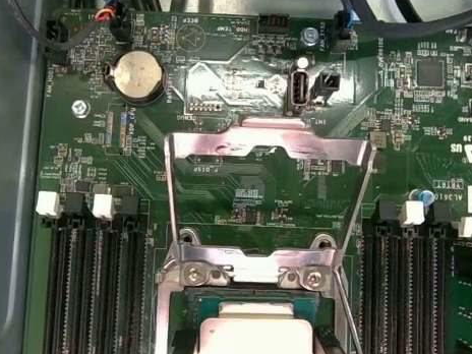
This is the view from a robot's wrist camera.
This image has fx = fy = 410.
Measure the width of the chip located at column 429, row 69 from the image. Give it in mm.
11 millimeters

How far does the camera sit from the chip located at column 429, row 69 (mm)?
171 millimeters

